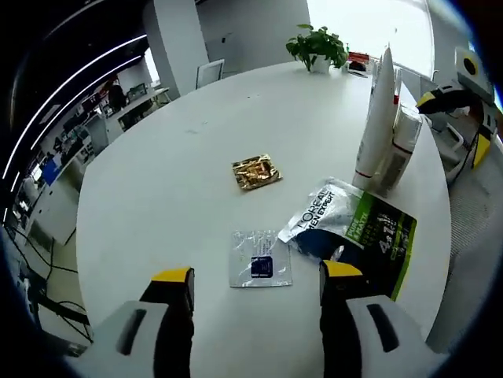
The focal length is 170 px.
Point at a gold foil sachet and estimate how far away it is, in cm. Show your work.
Location: (255, 171)
Opposite edges: (236, 178), (274, 166)
Size in pixels = √((274 - 236)² + (178 - 166)²) = 40 px
True size ≈ 6.0 cm
Distance from the camera = focal length · true size / size in pixels = 170 · 6.0 / 40 = 25.5 cm
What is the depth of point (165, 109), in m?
0.68
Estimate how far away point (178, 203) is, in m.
0.23
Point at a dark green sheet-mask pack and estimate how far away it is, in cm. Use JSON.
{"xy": [354, 231], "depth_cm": 15.8}
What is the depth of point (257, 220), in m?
0.19
